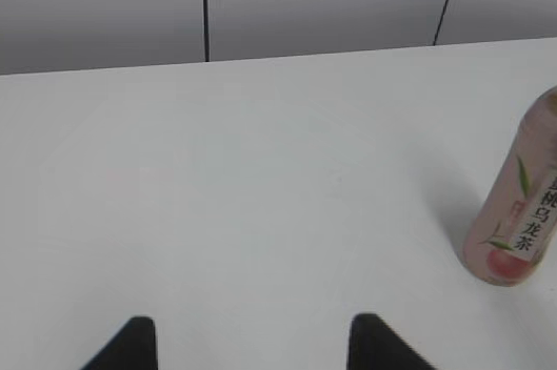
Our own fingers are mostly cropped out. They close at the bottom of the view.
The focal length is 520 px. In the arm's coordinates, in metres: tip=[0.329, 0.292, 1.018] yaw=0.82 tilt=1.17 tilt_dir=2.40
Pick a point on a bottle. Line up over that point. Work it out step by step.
Bottle: at (513, 228)
Spot straight below the gripper: below the image
Offset right in the image ≈ 0.213 m
Offset up in the image ≈ 0.228 m
Image right, in the arm's axes = (cos(yaw), sin(yaw)) = (cos(0.82), sin(0.82)) = (0.682, 0.731)
Image up, in the arm's axes = (-sin(yaw), cos(yaw)) = (-0.731, 0.682)
Move = offset right × image right + offset up × image up = 0.213 × (0.682, 0.731) + 0.228 × (-0.731, 0.682) = (-0.021, 0.311) m
Goal = tip + move = (0.329, 0.292) + (-0.021, 0.311) = (0.308, 0.603) m
Length of the move = √((-0.021)² + 0.311²) = 0.312 m
Lined up to begin with (within 0.02 m)? 0.312 ≥ 0.02, so no
